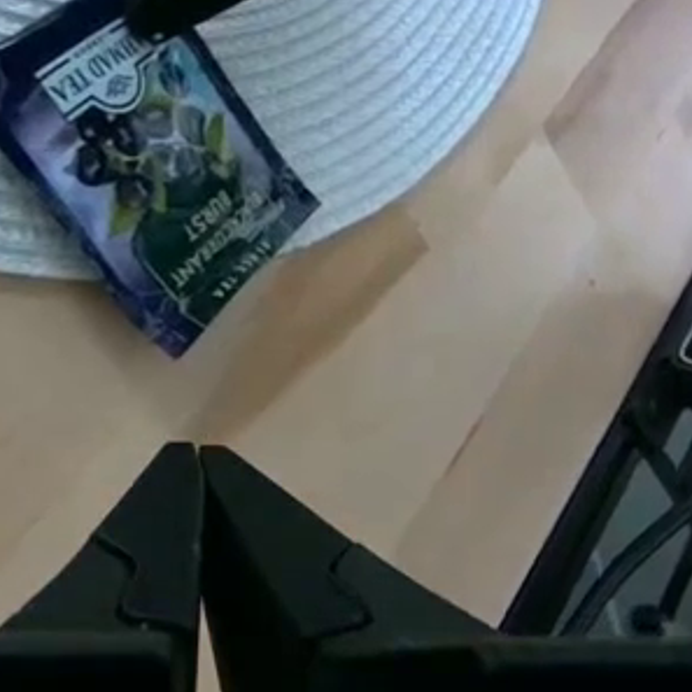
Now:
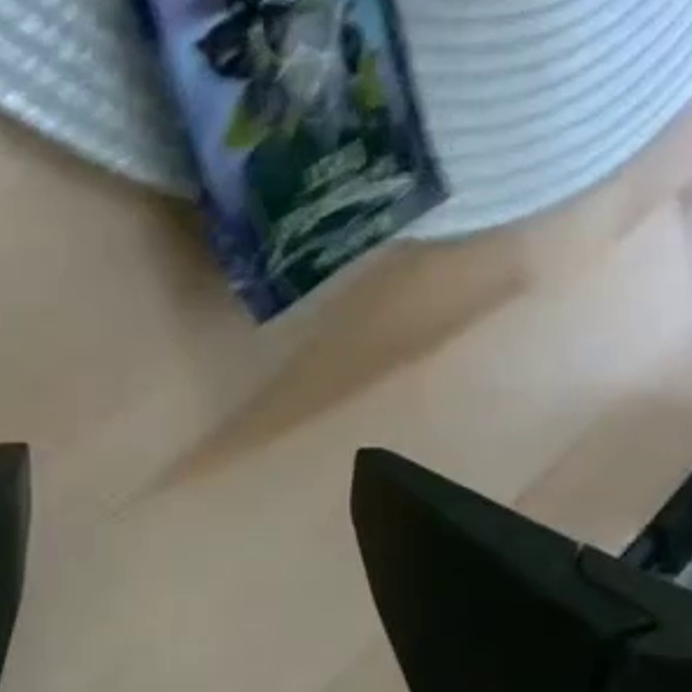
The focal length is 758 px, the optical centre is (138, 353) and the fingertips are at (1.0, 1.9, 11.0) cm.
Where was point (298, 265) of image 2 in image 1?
[199, 302]
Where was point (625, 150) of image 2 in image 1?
[474, 112]
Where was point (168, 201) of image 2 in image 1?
[82, 285]
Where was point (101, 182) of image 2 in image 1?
[27, 287]
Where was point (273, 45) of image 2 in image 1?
[126, 149]
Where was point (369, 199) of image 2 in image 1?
[246, 231]
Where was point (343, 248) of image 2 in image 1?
[235, 276]
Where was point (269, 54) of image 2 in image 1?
[124, 157]
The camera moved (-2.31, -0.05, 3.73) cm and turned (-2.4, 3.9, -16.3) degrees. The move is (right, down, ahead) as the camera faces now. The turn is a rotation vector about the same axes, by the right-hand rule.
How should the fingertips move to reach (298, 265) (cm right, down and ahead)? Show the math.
In image 1: (199, 302)
Lens distortion: small
Without the rotation = (199, 302) rotated by (2.4, -3.9, 16.3) degrees = (164, 283)
Parallax in x = 164 − 298 = -134 px
Pixels from centre = 164 − 138 = 26 px
Depth = (focal length × move right − pixels from centre × move ahead) ÷ parallax = (758 × (-2.31) − 26 × 3.73) ÷ (-134) = (-1750.98 − 96.98) ÷ (-134) = -1847.96 ÷ (-134) = 13.8 cm
Right of the camera = (x − centre x) × depth ÷ focal length = (298 − 138) × 13.8 ÷ 758 = 2.9 cm
Down from the camera = (y − centre y) × depth ÷ focal length = (265 − 353) × 13.8 ÷ 758 = -1.6 cm
From the fingertips = (right, down, depth) − fingertips = (2.9, -1.6, 13.8) − (1.0, 1.9, 11.0) = (1.9, -3.5, 2.8) cm
Between the fingers? no
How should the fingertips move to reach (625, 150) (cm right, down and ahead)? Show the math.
In image 1: (474, 112)
Lens distortion: small
Without the rotation = (474, 112) rotated by (2.4, -3.9, 16.3) degrees = (475, 180)
Parallax in x = 475 − 625 = -150 px
Pixels from centre = 475 − 138 = 337 px
Depth = (focal length × move right − pixels from centre × move ahead) ÷ parallax = (758 × (-2.31) − 337 × 3.73) ÷ (-150) = (-1750.98 − 1257.01) ÷ (-150) = -3007.99 ÷ (-150) = 20.1 cm
Right of the camera ≈ 13.1 cm
Down from the camera ≈ -5.5 cm
From the fingertips = (right, down, depth) − fingertips = (13.1, -5.5, 20.1) − (1.0, 1.9, 11.0) = (12.1, -7.4, 9.1) cm
Between the fingers? no
